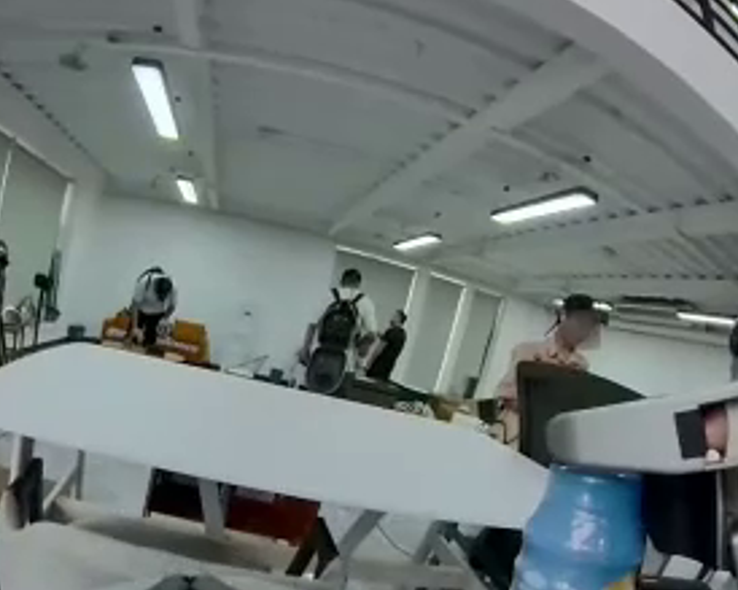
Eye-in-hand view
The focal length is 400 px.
- Of the two, the spot at pixel 502,52 and the spot at pixel 181,22, which one is farther back?
= spot at pixel 502,52
- Which would the camera see as farther away: the spot at pixel 192,98 or the spot at pixel 230,311?
= spot at pixel 230,311
- Distance, the spot at pixel 192,98 to the spot at pixel 502,52, in cm?
= 240
- Depth of the spot at pixel 437,200 from the viewer, in cm?
= 514
- how far away is the spot at pixel 523,179 from the camera in this shot
Give it in cm.
= 409
- I'm wondering how far the spot at pixel 230,311 is from the spot at pixel 281,74. Give it in cm.
= 365
- Estimate the distance between the camera and the spot at pixel 281,74. Give it in cm.
= 296
- How far is the spot at pixel 523,179 from the spot at pixel 181,22, in cm?
= 318
